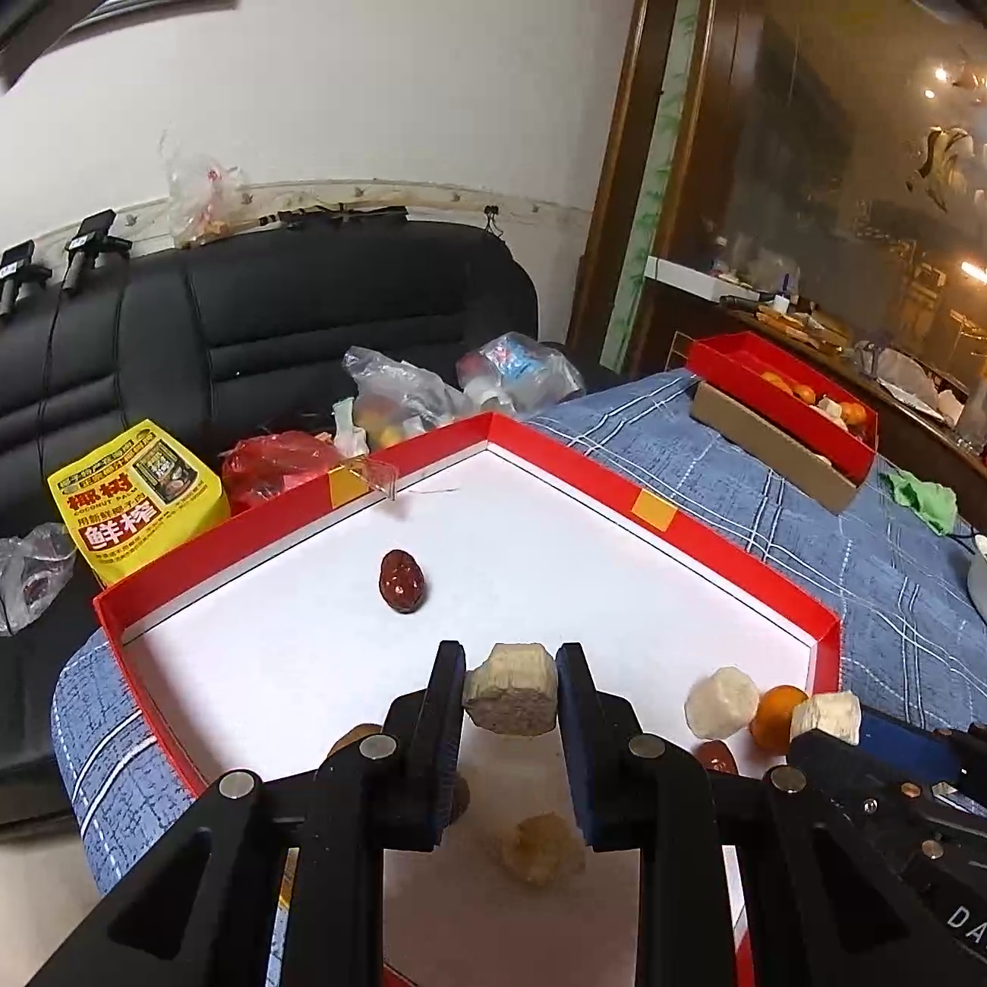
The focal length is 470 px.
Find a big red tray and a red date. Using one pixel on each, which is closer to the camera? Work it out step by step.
Big red tray: pixel (657, 511), depth ≈ 26.9 cm
Red date: pixel (399, 581), depth ≈ 19.1 cm
Compare the depths: 19.1 < 26.9
Closer to the camera: red date
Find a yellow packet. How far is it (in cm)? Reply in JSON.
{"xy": [134, 498], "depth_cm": 52.3}
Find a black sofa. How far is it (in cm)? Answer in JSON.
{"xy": [194, 342], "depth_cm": 71.7}
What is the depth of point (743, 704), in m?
0.162
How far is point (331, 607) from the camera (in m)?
0.189
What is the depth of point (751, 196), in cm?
88.0
